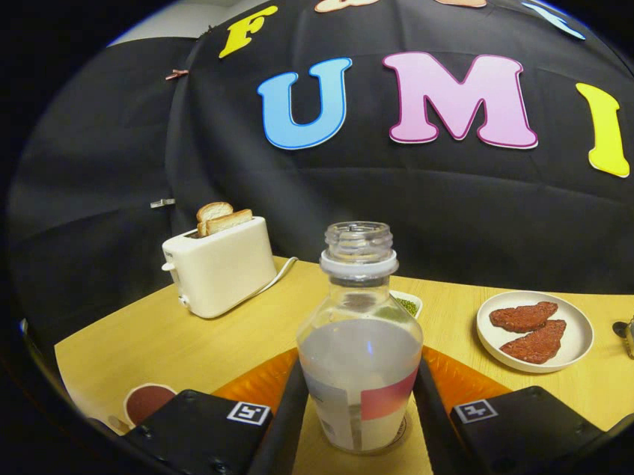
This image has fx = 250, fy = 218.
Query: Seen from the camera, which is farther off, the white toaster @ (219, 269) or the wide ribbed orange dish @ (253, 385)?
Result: I think the white toaster.
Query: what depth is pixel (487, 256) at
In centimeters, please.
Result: Estimated at 45.3 centimeters.
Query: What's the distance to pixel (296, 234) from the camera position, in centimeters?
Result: Looks like 71.2 centimeters.
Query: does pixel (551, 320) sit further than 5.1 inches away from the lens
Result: yep
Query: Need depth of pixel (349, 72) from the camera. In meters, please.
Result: Pixel (349, 72) sits about 0.491 meters away.
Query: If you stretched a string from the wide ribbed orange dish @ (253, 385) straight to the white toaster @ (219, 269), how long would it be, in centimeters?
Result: Looks like 35.3 centimeters.
